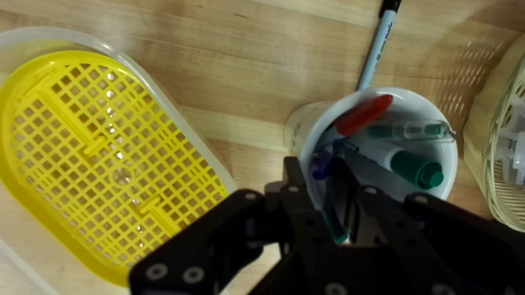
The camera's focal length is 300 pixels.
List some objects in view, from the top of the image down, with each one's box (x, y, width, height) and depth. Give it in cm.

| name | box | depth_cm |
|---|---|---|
| light blue marker | [358, 0, 43, 90] | 27.2 |
| clear plastic container | [0, 27, 235, 267] | 30.5 |
| beige woven basket | [463, 35, 62, 197] | 24.8 |
| yellow plastic basket tray | [0, 51, 227, 235] | 27.5 |
| red marker | [315, 95, 78, 55] | 16.9 |
| clear plastic part | [359, 119, 97, 24] | 15.6 |
| green marker | [342, 137, 102, 53] | 15.9 |
| purple marker | [312, 141, 32, 39] | 17.4 |

